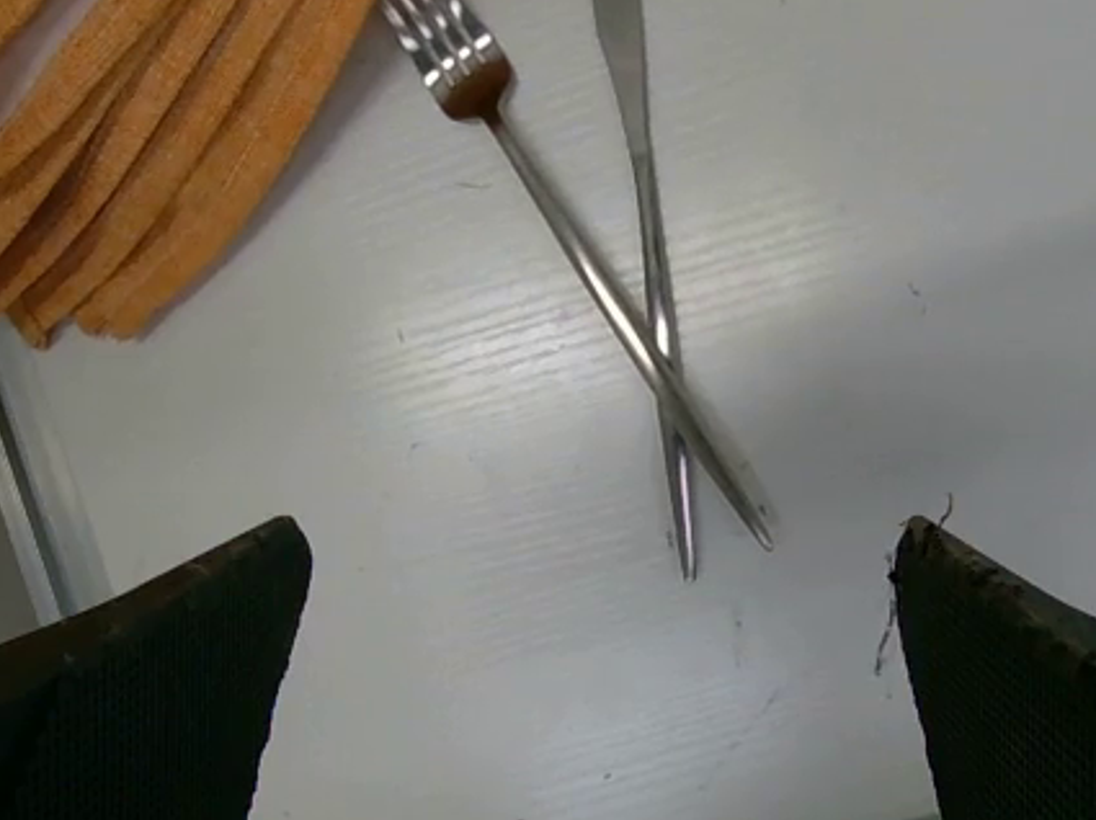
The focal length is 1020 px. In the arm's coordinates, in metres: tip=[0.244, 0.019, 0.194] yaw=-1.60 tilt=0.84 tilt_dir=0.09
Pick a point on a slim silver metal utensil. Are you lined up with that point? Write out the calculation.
Slim silver metal utensil: at (620, 21)
Going straight down, the gripper lands at: (693, 441)
Error right in the picture ≈ -0.024 m
Error up in the picture ≈ 0.133 m
Picture right, in the arm's axes = (cos(yaw), sin(yaw)) = (cos(-1.60), sin(-1.60)) = (-0.029, -1.000)
Picture up, in the arm's axes = (-sin(yaw), cos(yaw)) = (1.000, -0.029)
Move = error right · picture right + error up · picture up = -0.024 · (-0.029, -1.000) + 0.133 · (1.000, -0.029) = (0.134, 0.020) m
New position = tip + move = (0.244, 0.019) + (0.134, 0.020) = (0.378, 0.039) m
Distance to move = √(0.134² + 0.020²) = 0.135 m
Lined up (within 0.02 m)? 0.135 ≥ 0.02, so no
